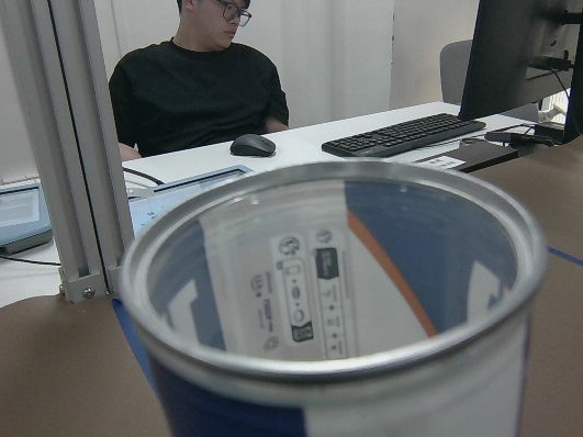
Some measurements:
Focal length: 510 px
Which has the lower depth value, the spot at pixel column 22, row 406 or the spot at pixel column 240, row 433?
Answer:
The spot at pixel column 240, row 433 is closer to the camera.
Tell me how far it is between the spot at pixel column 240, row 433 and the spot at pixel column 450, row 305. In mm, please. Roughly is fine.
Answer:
My estimate is 99 mm.
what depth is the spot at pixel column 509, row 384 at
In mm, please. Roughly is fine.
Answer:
About 134 mm.
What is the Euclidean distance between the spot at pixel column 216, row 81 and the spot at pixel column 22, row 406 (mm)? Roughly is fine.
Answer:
The distance is about 1239 mm.
